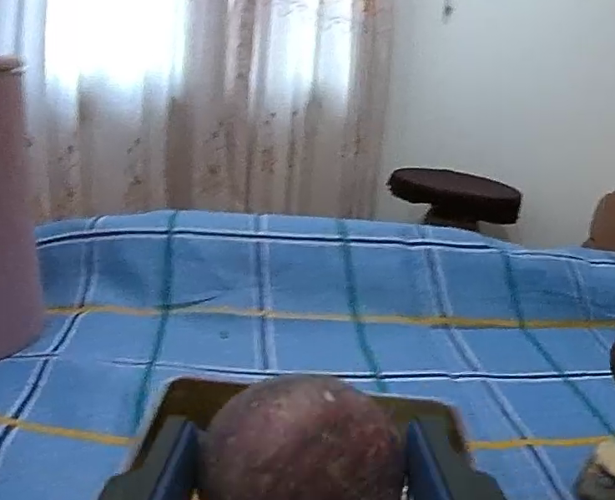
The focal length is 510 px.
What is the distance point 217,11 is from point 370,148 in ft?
4.38

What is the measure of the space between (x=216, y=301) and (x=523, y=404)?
0.25 metres

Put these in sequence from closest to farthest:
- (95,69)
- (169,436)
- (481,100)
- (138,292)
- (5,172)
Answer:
(169,436) → (5,172) → (138,292) → (95,69) → (481,100)

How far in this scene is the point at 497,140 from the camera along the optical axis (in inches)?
95.45

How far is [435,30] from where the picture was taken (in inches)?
94.94

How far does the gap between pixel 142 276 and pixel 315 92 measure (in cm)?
178.5

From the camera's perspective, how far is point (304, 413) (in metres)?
0.10

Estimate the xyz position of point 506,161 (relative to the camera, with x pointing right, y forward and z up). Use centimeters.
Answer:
(100.4, 243.3, 46.3)

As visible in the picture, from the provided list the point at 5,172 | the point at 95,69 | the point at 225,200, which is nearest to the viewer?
the point at 5,172

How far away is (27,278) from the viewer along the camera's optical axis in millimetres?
342

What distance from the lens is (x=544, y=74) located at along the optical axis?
2242 mm

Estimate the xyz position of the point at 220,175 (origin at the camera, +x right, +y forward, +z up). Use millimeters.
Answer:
(-252, 1467, 219)

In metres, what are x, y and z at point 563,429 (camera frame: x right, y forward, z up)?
(0.171, 0.293, -0.115)

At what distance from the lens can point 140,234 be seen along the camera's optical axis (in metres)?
0.44

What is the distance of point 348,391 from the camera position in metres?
0.11

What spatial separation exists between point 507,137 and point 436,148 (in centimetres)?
38.1

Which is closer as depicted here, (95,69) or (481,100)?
(95,69)

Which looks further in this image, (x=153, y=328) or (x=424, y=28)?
(x=424, y=28)

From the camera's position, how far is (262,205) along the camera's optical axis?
1.80 m

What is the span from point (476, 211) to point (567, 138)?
0.73 m

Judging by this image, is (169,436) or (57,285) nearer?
(169,436)

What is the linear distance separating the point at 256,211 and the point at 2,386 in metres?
1.50

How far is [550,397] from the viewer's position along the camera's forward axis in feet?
1.07
